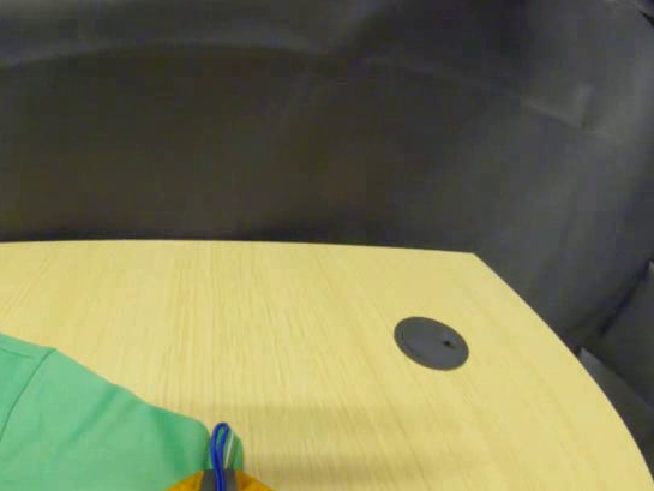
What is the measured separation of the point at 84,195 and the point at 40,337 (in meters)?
0.16

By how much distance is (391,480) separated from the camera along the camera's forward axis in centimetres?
14.0

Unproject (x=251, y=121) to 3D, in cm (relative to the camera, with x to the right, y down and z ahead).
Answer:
(-5.2, -11.1, 28.6)

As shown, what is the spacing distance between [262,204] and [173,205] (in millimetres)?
76

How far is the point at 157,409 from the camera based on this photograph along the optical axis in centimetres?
14.7

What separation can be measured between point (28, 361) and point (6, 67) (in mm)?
263

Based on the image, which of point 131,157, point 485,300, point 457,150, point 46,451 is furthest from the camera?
point 457,150

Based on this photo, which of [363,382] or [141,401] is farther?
[363,382]

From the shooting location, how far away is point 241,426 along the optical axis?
0.498 feet

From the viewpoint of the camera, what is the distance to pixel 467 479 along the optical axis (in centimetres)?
14.6

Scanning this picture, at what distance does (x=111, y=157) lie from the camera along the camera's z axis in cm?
26.8

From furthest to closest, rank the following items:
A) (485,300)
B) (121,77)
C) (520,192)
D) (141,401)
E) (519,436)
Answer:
1. (520,192)
2. (485,300)
3. (121,77)
4. (519,436)
5. (141,401)

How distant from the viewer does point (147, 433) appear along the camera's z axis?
13.6cm

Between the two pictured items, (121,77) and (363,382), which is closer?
(363,382)

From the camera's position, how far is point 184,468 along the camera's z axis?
127 millimetres

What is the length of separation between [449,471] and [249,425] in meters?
0.10

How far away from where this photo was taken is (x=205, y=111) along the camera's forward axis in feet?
0.89

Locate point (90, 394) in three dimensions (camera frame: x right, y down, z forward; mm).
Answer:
(-109, 79, 144)

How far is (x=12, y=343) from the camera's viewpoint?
15.4cm

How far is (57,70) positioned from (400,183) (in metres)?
0.31

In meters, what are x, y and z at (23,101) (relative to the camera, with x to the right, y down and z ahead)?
(-0.222, -0.147, 0.218)

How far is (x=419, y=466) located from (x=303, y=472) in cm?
5.7
